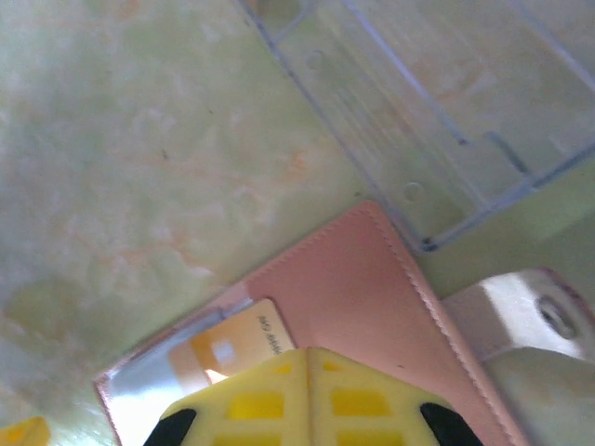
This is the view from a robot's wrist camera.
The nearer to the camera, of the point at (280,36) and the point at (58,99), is the point at (280,36).
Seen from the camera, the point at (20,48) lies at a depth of 209 millimeters.
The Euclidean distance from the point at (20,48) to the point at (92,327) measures 167 millimeters.
